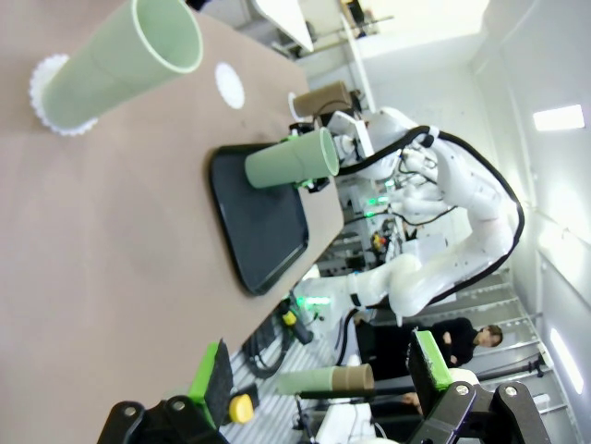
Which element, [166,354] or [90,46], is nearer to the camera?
[90,46]

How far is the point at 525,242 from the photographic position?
3.73 meters

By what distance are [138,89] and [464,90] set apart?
499.3 centimetres

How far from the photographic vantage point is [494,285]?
174.09 inches

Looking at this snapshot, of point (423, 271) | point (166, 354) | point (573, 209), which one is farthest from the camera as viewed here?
point (573, 209)

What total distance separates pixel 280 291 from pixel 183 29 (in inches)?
20.18

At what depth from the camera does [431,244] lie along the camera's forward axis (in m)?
2.52

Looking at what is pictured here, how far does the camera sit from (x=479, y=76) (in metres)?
4.05

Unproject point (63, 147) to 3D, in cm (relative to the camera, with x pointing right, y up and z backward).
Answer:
(-23.6, 8.1, -28.0)

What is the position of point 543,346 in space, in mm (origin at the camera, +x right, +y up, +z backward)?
(2953, -1414, -3038)

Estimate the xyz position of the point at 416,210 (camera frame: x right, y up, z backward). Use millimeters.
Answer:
(891, 123, -2375)

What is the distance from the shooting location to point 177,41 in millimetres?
263

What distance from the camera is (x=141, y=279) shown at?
0.36 meters

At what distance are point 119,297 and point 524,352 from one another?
4.27m

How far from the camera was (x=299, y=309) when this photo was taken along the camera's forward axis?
1.02 meters

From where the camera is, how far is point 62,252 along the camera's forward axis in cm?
26.7

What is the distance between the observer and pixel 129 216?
0.36m

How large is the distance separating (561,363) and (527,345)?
53.8 cm

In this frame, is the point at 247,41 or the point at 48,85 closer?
the point at 48,85

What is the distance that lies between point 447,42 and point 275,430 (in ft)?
13.39

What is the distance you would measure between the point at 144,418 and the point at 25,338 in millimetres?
230

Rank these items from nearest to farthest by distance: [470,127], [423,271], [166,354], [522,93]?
[166,354] < [423,271] < [522,93] < [470,127]

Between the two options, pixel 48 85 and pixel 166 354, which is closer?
pixel 48 85
